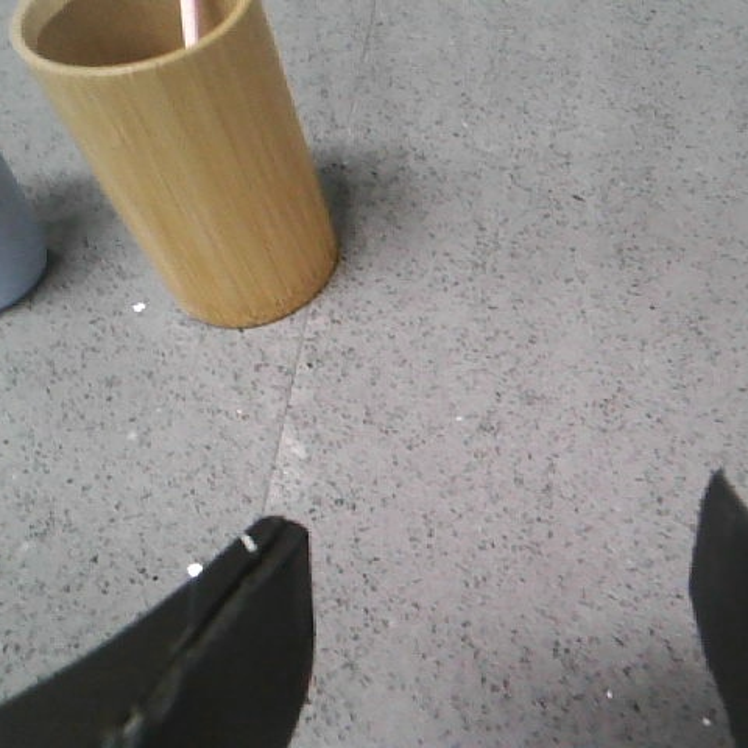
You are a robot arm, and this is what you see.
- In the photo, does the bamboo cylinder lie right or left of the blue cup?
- Right
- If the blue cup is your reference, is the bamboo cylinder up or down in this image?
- Up
